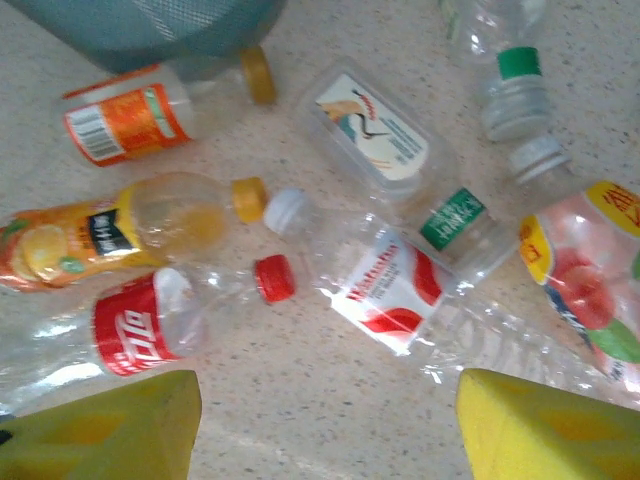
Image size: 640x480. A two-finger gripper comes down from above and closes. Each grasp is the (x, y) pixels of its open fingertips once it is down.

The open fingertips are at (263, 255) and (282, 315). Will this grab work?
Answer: Yes

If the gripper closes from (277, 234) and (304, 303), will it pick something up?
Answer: No

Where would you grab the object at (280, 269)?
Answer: [[270, 243], [297, 319]]

